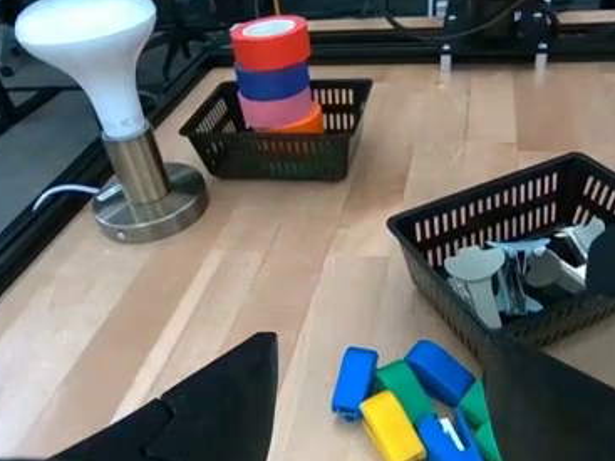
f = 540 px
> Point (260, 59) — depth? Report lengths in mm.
Its depth is about 445 millimetres.
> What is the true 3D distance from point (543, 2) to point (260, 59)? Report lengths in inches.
That's roughly 15.8 inches.
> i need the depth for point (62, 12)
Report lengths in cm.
Maybe 37.9 centimetres.
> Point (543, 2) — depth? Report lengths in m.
Looks like 0.649 metres.
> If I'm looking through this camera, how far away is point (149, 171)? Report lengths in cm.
It's roughly 45.8 centimetres from the lens.
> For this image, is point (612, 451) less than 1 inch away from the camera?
No.
